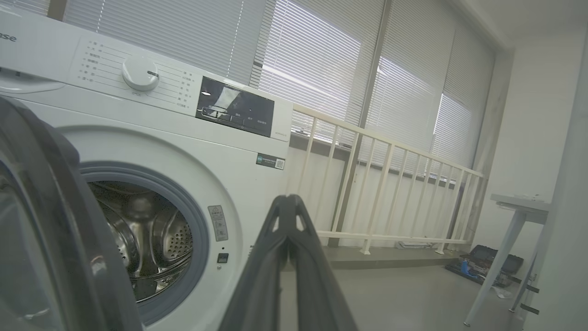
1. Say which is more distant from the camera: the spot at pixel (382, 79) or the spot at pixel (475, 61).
The spot at pixel (475, 61).
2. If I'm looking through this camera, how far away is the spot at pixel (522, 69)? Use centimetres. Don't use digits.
Two hundred fifteen centimetres.
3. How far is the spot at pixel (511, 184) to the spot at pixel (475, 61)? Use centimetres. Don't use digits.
One hundred twenty-two centimetres.
